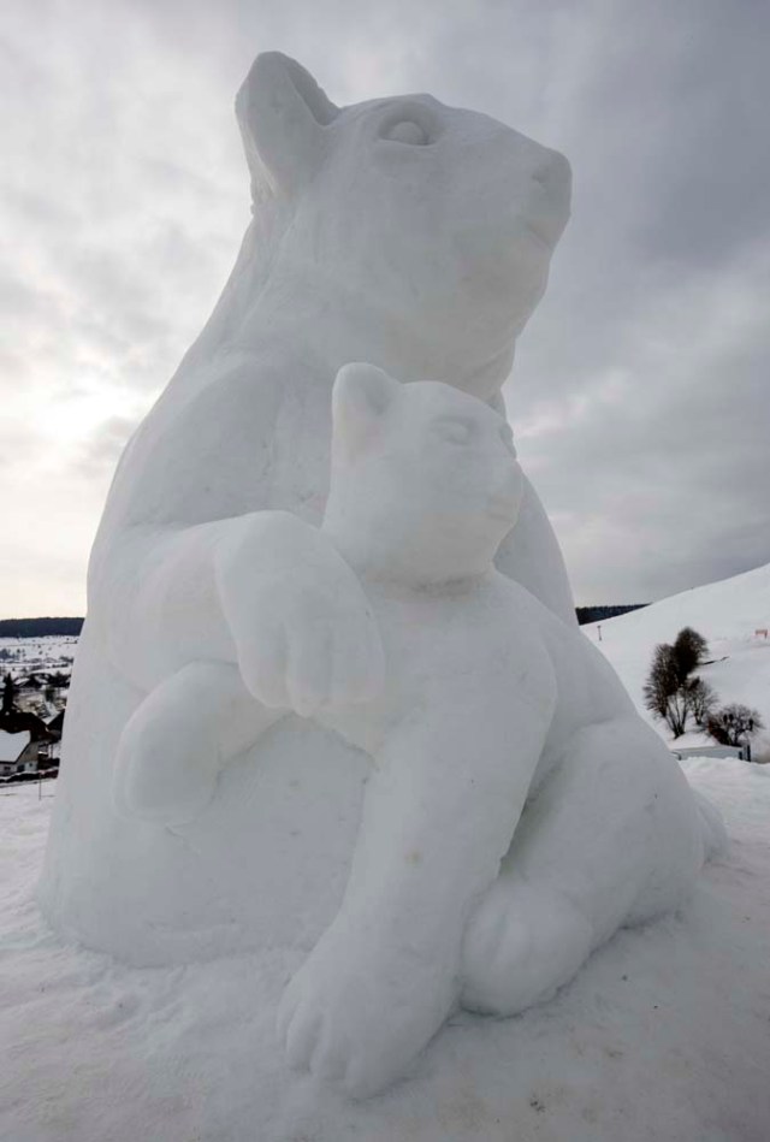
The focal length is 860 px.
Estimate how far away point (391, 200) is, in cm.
343.8
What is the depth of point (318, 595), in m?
2.38
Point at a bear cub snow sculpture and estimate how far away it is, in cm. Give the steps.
Location: (436, 750)
Opposite edges: (381, 371), (466, 1003)
Apparent span = sqrt((466 - 381)**2 + (1003 - 371)**2) = 638 px
Actual span ~ 198.8 cm
Distance from the camera = focal length * actual span / apparent span = 860 * 198.8 / 638 = 268.0 cm
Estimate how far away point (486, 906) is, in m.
2.60
